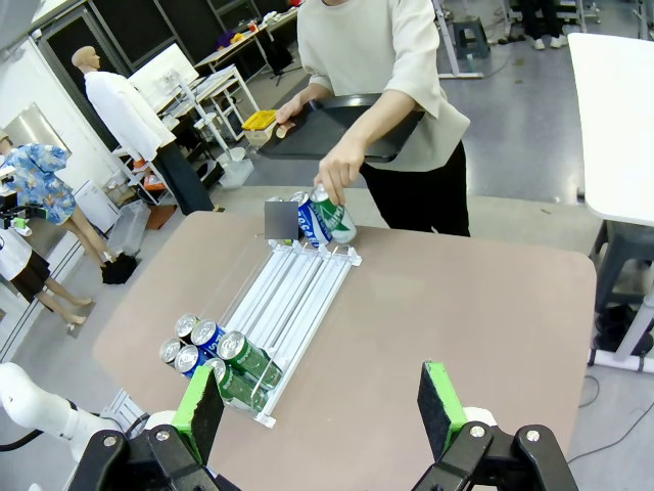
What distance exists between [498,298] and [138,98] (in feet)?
7.442

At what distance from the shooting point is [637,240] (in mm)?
973

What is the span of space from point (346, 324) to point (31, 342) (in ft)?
13.234

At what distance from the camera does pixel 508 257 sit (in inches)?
24.80

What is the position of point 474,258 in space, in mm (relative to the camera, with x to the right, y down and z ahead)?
(273, 6, 659)

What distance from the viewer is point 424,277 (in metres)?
0.678

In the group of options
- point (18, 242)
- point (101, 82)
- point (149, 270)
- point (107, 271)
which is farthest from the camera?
point (107, 271)

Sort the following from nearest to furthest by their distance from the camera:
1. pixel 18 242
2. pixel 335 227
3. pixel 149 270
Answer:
pixel 335 227 < pixel 149 270 < pixel 18 242

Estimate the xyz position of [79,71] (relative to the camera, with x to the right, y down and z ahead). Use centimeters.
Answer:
(-269.1, -199.2, 304.0)

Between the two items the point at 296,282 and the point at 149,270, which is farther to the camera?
the point at 149,270

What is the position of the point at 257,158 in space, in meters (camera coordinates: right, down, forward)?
(-0.650, -0.893, 3.318)

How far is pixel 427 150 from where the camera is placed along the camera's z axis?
90.5 centimetres

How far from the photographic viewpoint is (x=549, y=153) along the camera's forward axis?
6.362ft

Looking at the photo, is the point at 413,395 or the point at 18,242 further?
the point at 18,242

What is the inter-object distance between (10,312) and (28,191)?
193.0 centimetres

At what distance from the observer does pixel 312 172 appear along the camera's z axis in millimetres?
2759

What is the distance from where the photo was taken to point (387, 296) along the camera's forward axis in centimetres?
68.3

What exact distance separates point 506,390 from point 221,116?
346.5 cm

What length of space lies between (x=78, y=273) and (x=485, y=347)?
162.33 inches

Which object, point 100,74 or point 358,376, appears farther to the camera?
point 100,74

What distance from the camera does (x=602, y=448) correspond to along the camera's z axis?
0.938 meters

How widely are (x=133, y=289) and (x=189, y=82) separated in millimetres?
2558

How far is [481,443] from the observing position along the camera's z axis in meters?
0.086
